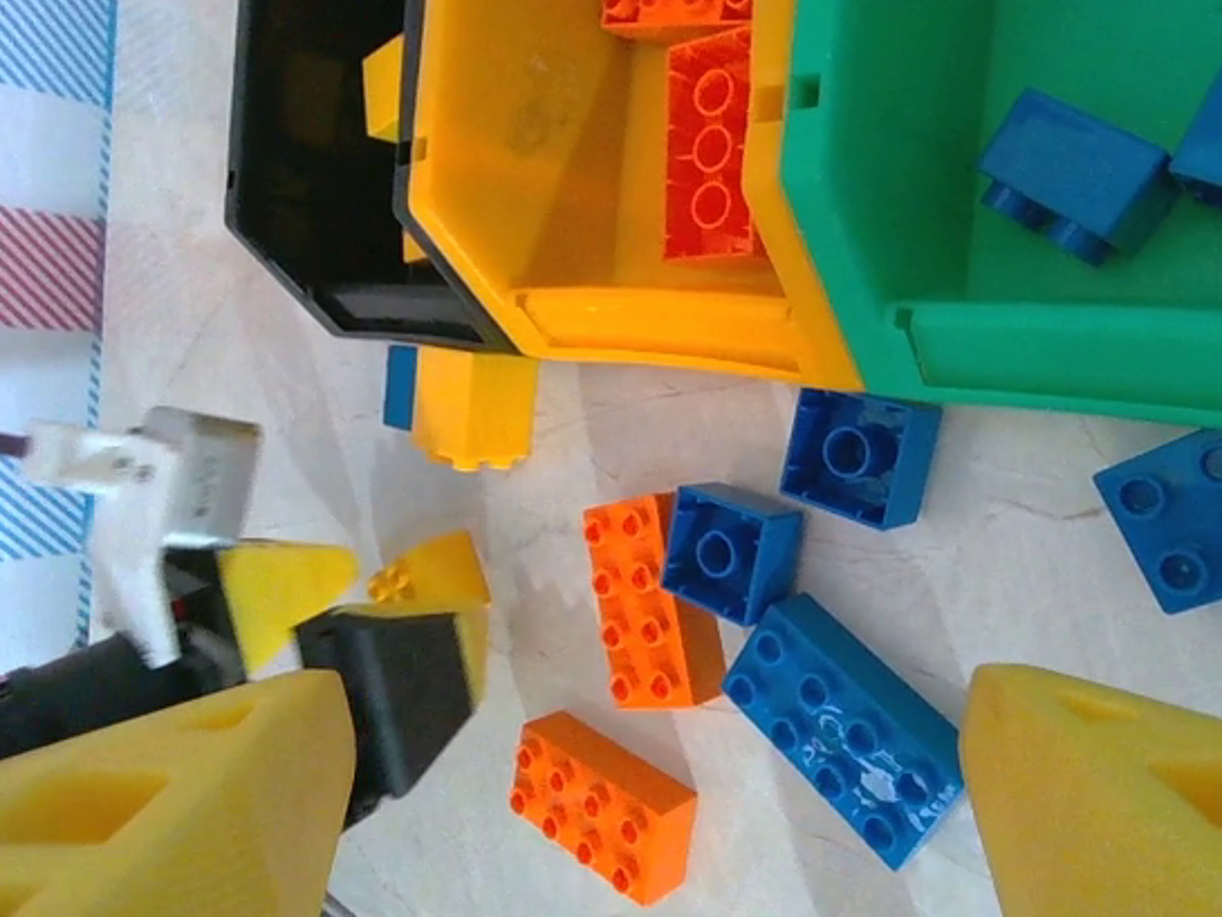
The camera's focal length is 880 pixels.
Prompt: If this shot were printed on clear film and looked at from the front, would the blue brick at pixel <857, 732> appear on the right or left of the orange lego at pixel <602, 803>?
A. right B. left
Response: A. right

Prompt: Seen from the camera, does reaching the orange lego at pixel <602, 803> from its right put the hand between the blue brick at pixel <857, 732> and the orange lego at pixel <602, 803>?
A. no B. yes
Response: B. yes

